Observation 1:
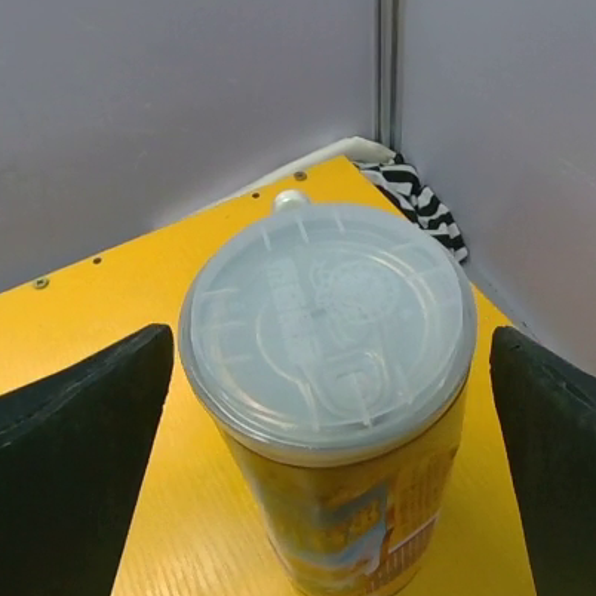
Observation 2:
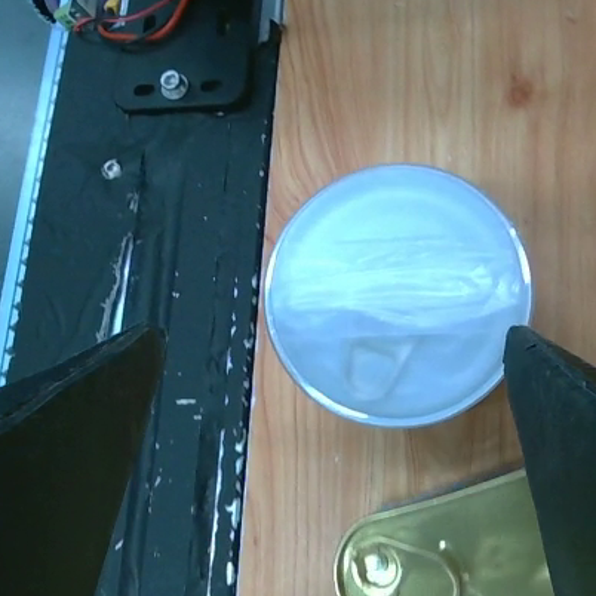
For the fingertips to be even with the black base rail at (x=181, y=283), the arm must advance 82 millimetres.
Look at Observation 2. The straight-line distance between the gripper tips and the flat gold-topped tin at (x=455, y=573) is 86 millimetres.
